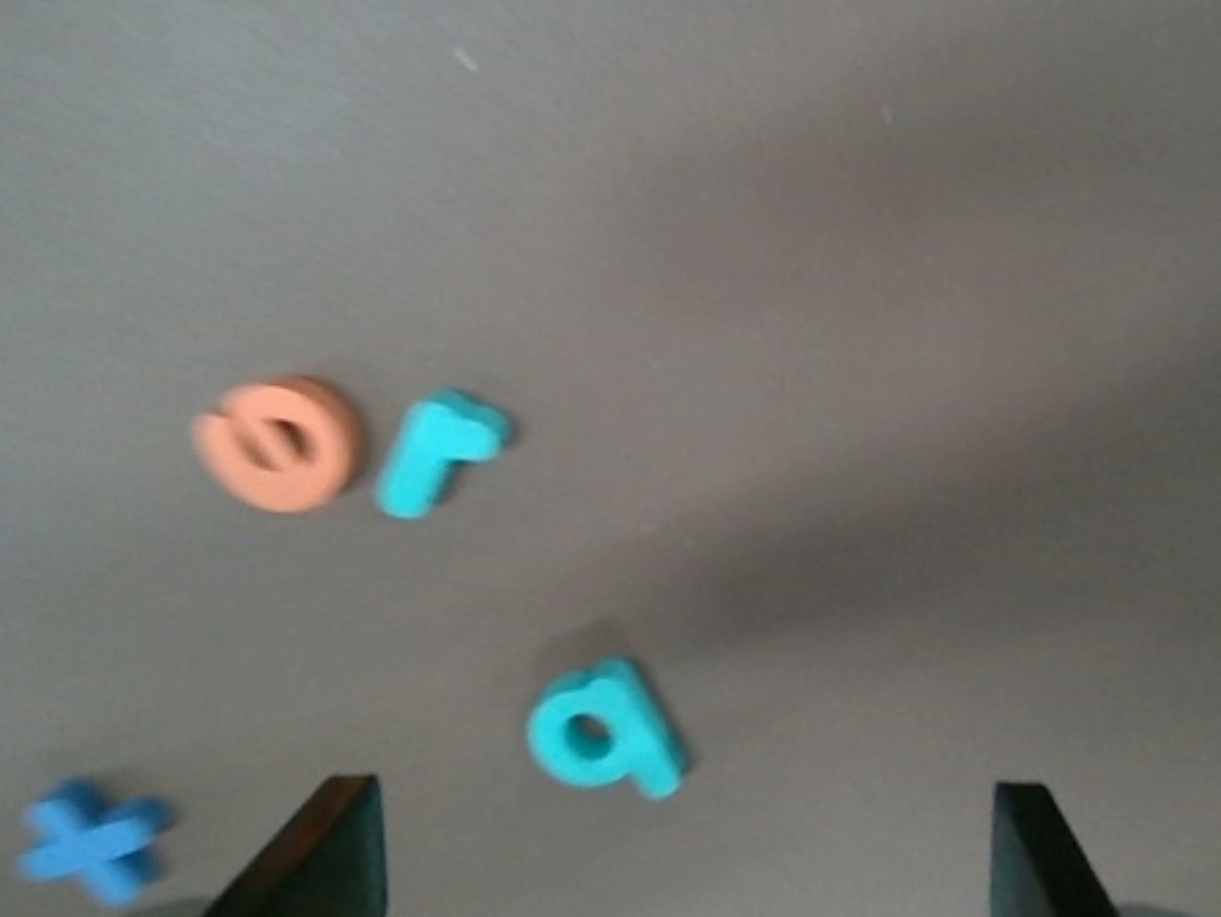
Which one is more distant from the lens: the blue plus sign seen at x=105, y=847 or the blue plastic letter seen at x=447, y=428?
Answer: blue plus sign
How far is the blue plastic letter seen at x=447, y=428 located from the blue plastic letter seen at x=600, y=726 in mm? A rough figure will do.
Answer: 75
